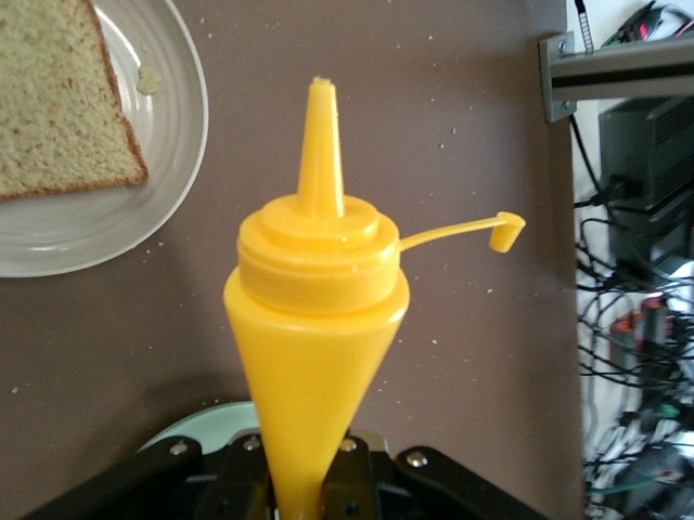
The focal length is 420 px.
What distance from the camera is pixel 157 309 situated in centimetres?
30.6

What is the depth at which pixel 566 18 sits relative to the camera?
42.2cm

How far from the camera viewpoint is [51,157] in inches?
9.24

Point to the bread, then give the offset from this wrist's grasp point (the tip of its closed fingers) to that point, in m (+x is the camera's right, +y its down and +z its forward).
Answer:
(54, 98), offset (-0.152, -0.150, 0.065)

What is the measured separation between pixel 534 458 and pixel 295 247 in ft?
2.217

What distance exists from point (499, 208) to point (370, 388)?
0.764 ft

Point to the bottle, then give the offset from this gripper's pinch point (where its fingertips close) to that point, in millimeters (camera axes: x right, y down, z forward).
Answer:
(320, 293), offset (5, -54, -80)

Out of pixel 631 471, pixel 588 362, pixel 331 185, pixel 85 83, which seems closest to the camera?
pixel 331 185

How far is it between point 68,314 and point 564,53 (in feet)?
1.621

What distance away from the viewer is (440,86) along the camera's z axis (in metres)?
0.372

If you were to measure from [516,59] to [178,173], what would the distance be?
0.336 m

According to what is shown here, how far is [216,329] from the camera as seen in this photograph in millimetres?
331

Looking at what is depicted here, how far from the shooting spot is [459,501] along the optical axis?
0.306ft

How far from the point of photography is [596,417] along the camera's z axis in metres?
0.686

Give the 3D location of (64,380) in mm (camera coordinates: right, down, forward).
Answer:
(-198, 83, 288)

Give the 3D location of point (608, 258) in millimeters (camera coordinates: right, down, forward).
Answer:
(353, -5, 568)

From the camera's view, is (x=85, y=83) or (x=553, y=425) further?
(x=553, y=425)

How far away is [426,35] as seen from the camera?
13.87 inches

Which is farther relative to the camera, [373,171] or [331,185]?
[373,171]
